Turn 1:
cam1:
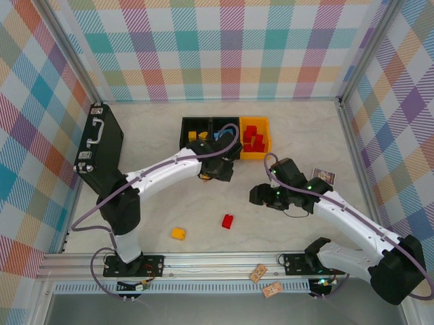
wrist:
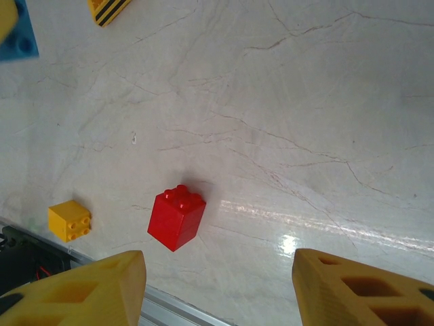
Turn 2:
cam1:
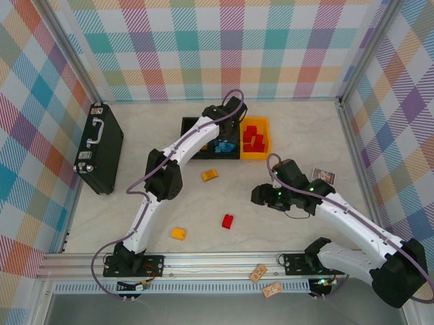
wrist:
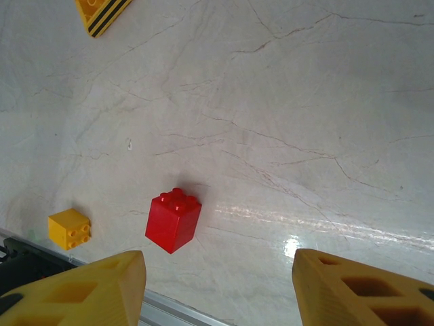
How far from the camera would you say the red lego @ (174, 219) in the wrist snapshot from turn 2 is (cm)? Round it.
21cm

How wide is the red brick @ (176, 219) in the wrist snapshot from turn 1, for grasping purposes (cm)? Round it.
4cm

